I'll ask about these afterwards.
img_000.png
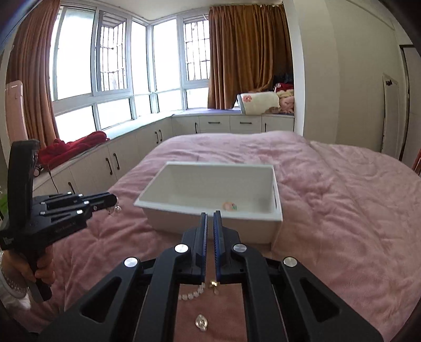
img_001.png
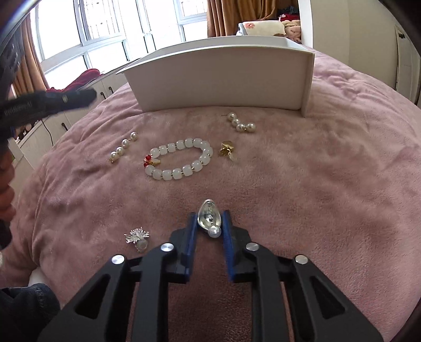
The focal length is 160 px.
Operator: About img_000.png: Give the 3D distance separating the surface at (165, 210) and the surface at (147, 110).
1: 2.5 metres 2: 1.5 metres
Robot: 1
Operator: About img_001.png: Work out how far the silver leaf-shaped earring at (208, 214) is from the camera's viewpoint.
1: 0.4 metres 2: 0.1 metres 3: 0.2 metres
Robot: 2
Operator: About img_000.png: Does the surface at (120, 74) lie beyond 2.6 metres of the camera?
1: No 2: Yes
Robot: 1
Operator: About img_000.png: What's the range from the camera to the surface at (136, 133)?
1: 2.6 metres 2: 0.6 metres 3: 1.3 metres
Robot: 3
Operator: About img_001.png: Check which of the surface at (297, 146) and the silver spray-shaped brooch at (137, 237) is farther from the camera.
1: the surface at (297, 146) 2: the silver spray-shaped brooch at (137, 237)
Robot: 1
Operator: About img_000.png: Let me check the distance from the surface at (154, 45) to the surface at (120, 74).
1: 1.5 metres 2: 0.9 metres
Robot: 2
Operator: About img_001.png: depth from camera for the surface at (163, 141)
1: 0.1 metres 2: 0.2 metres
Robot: 2
